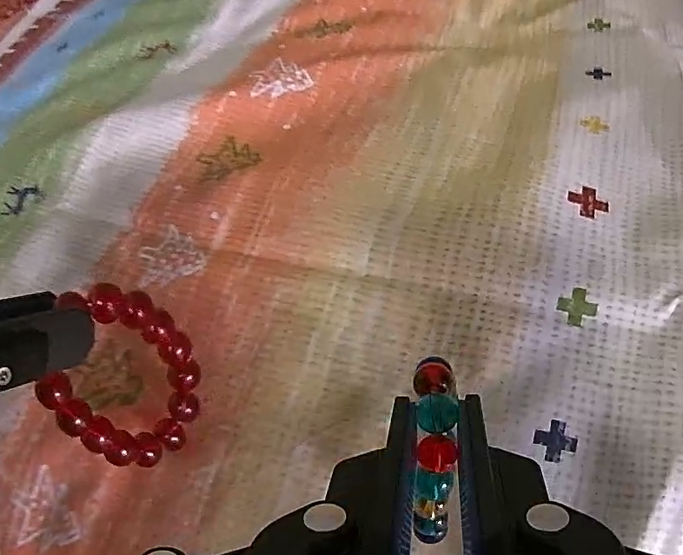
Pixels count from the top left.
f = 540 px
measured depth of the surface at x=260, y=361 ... 21.9 centimeters
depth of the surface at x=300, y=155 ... 28.3 centimeters
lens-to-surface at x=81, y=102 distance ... 36.5 centimeters
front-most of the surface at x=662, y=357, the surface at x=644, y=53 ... the surface at x=662, y=357
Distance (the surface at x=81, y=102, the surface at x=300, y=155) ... 21.2 centimeters
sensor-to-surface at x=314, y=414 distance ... 20.2 centimeters
